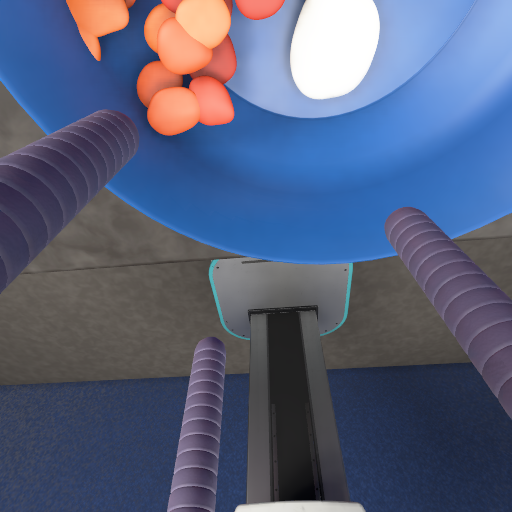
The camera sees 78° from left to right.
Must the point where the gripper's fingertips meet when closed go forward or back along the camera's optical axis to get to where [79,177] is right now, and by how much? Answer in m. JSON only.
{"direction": "back", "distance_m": 0.072}

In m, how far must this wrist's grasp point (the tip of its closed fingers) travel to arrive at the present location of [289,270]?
0.939

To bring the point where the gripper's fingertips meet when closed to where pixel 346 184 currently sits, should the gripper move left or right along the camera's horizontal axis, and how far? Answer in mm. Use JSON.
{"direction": "right", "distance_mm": 94}

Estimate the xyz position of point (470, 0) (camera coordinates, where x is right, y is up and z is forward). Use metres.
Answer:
(0.176, 0.210, 0.258)

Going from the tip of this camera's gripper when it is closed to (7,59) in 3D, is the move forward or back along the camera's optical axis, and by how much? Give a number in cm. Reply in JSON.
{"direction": "forward", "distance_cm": 4.6}

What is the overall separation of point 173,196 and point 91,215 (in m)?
0.197

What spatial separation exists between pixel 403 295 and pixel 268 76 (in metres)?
1.448

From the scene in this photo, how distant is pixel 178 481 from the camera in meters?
0.114

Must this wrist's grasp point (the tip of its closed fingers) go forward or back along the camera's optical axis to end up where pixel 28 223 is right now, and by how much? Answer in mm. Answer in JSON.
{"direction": "back", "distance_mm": 88}

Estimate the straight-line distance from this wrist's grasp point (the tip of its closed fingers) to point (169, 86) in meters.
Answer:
0.190

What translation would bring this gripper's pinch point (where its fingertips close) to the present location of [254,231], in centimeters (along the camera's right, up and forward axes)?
(0.3, 1.7, 13.9)

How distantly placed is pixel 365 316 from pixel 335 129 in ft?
4.754

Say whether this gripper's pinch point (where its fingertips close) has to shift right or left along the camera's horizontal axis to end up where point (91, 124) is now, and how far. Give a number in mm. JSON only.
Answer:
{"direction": "left", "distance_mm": 41}

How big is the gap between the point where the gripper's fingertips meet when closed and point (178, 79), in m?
0.190

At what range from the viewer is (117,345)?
178.4 cm

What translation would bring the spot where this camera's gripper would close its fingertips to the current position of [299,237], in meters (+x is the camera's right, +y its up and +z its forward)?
(0.043, 0.012, 0.144)

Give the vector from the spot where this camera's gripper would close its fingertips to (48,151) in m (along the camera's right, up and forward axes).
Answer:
(-0.040, 0.017, -0.075)

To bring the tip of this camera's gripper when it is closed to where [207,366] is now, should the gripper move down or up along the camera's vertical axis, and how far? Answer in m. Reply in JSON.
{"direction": "down", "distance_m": 0.058}

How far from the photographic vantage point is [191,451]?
12.1 cm

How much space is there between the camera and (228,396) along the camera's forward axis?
6.078ft
